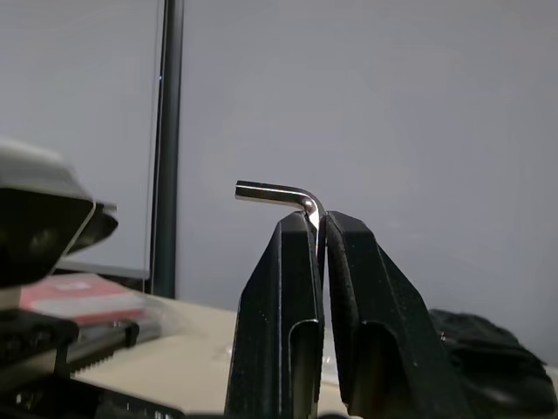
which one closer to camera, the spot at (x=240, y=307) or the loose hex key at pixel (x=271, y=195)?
The spot at (x=240, y=307)
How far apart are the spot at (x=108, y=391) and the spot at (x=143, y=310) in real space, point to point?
16.8 in
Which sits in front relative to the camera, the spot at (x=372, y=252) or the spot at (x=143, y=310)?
The spot at (x=372, y=252)
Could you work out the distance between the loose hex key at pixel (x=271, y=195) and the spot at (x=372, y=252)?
1.6 in
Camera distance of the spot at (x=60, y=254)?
4.9 in
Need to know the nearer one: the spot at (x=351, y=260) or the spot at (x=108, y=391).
The spot at (x=351, y=260)
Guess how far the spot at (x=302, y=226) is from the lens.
3.2 in
